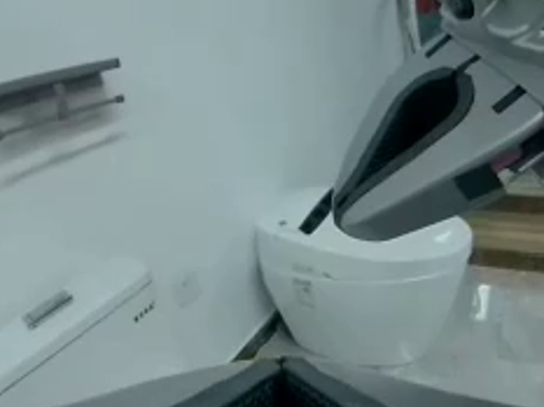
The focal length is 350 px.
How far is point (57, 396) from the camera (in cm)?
44.2
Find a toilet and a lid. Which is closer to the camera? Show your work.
Toilet: pixel (353, 300), depth: about 99.5 cm
Lid: pixel (57, 321), depth: about 47.7 cm
Compare the depths: 47.7 < 99.5
Closer to the camera: lid
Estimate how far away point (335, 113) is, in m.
1.729
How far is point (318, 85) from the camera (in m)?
1.587
